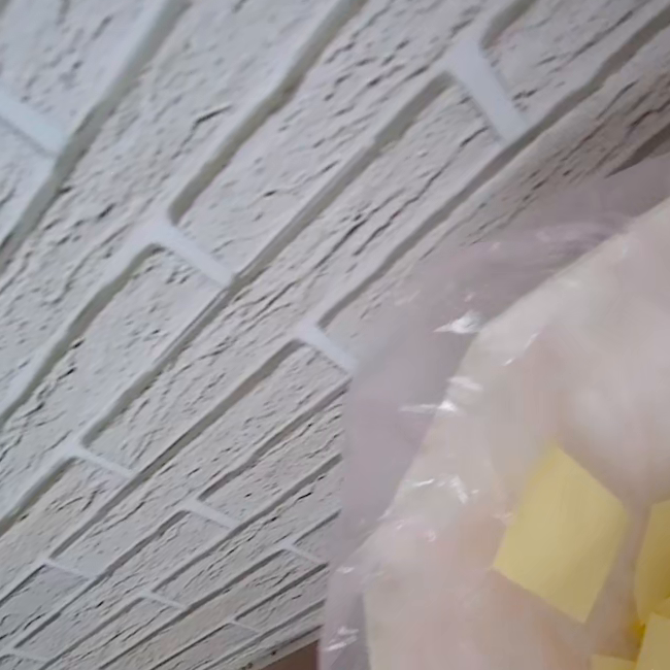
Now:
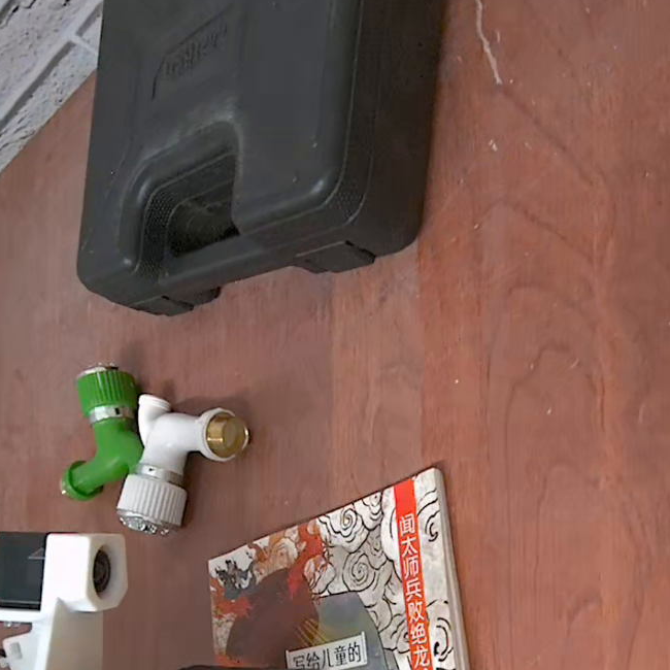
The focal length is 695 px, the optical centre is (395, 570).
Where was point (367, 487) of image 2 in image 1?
out of view
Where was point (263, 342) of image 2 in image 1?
out of view
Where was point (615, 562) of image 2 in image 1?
out of view
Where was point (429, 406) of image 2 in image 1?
out of view
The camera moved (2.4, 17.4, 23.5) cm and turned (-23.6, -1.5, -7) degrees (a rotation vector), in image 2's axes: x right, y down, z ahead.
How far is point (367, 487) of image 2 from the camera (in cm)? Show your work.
Match in image 1: out of view, so can't triangulate
Depth by eye ≈ 34.3 cm
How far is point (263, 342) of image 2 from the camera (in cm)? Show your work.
Match in image 1: out of view, so can't triangulate
Depth by eye ≈ 40.2 cm
